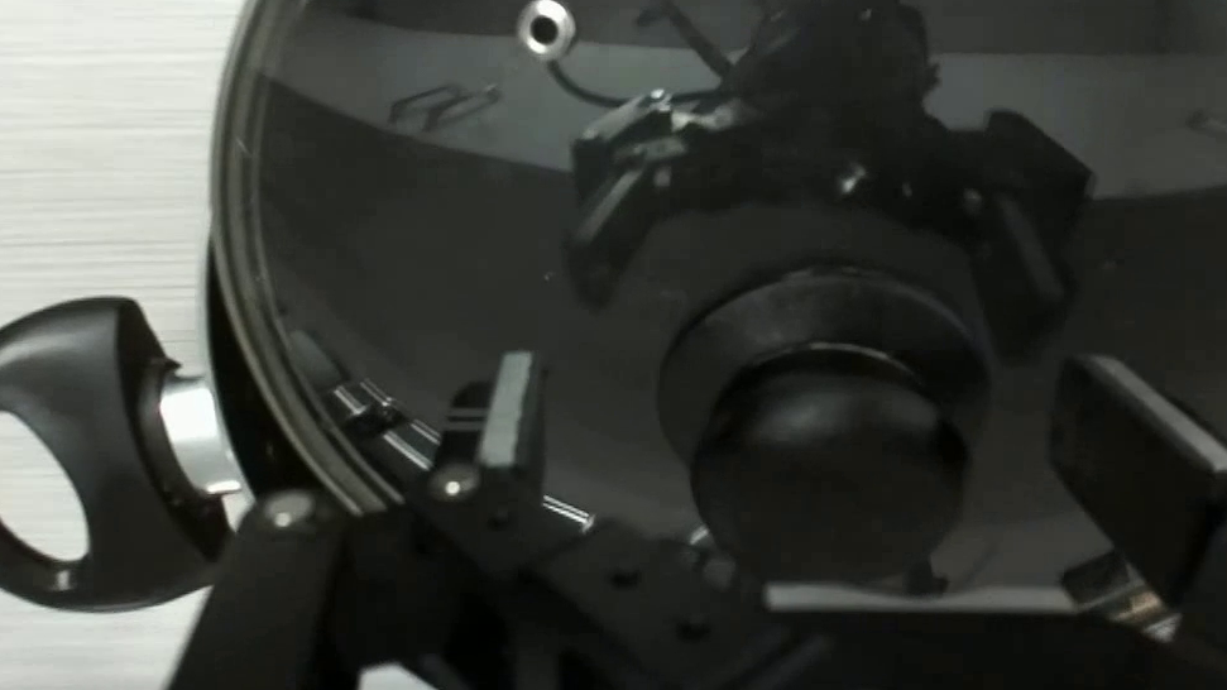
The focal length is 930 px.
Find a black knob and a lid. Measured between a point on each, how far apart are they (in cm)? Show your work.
Black knob: pixel (829, 464), depth ≈ 14.3 cm
Lid: pixel (806, 123), depth ≈ 15.4 cm
Difference in the image plane ≈ 5.5 cm
Depth difference = 15.4 − 14.3 = 1.1 cm
Distance = √(difference in the image plane² + depth difference²) = √(5.5² + 1.1²) = 5.6 cm
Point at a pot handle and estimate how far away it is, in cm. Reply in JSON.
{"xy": [71, 365], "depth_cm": 21.4}
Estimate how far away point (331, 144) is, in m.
0.17
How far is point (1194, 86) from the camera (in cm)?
16.0
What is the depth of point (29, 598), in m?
0.23
